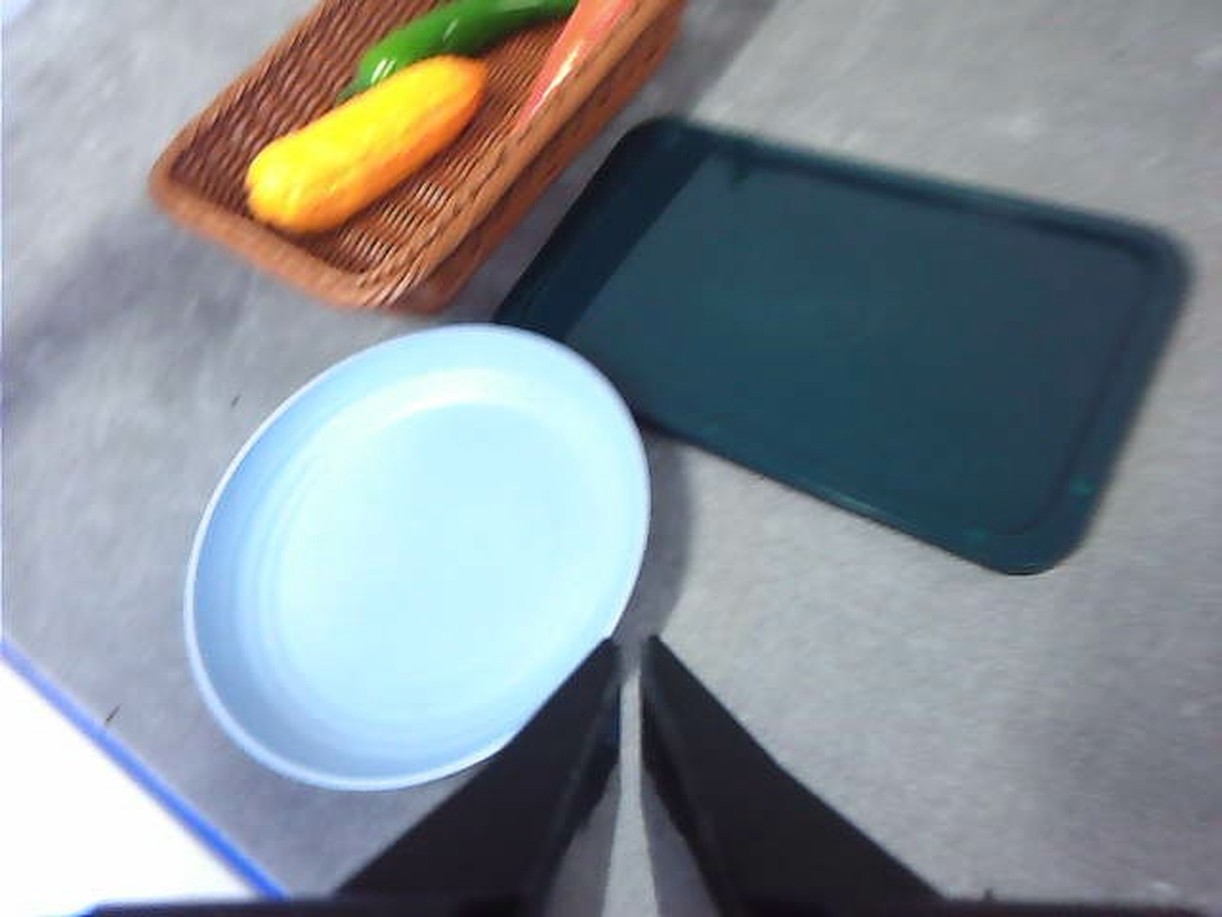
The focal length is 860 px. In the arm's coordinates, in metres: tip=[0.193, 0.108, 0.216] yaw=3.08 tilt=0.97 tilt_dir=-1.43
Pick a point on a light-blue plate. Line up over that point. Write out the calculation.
Light-blue plate: pixel (422, 539)
Where the gripper would land: (793, 861)
Error right in the image ≈ -0.145 m
Error up in the image ≈ 0.128 m
Image right, in the arm's axes = (cos(yaw), sin(yaw)) = (cos(3.08), sin(3.08)) = (-0.998, 0.062)
Image up, in the arm's axes = (-sin(yaw), cos(yaw)) = (-0.062, -0.998)
Move = error right · image right + error up · image up = -0.145 · (-0.998, 0.062) + 0.128 · (-0.062, -0.998) = (0.137, -0.137) m
New position = tip + move = (0.193, 0.108) + (0.137, -0.137) = (0.330, -0.029) m
Distance to move = √(0.137² + (-0.137)²) = 0.194 m
Lined up before moving (within 0.02 m)? 0.194 ≥ 0.02, so no
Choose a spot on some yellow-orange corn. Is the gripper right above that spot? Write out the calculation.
Yellow-orange corn: pixel (333, 167)
Where the gripper would land: (793, 861)
Error right in the image ≈ -0.185 m
Error up in the image ≈ 0.306 m
Image right, in the arm's axes = (cos(yaw), sin(yaw)) = (cos(3.08), sin(3.08)) = (-0.998, 0.062)
Image up, in the arm's axes = (-sin(yaw), cos(yaw)) = (-0.062, -0.998)
Move = error right · image right + error up · image up = -0.185 · (-0.998, 0.062) + 0.306 · (-0.062, -0.998) = (0.166, -0.317) m
New position = tip + move = (0.193, 0.108) + (0.166, -0.317) = (0.359, -0.209) m
Distance to move = √(0.166² + (-0.317)²) = 0.358 m
Lined up (within 0.02 m)? 0.358 ≥ 0.02, so no
